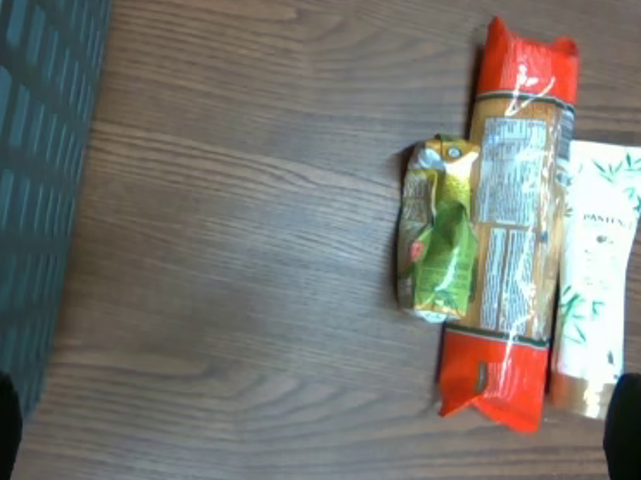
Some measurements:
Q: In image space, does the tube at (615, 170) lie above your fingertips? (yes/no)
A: Yes.
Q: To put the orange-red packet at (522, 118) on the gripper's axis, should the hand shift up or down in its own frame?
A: The gripper should go down.
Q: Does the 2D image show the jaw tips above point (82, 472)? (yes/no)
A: Yes.
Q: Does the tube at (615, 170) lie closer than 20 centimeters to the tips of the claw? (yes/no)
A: No.
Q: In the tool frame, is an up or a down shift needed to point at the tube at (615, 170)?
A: The gripper should go down.
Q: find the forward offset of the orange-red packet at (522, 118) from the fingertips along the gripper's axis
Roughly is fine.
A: 34 centimeters forward.
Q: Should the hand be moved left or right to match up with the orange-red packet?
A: Confirmed: right.
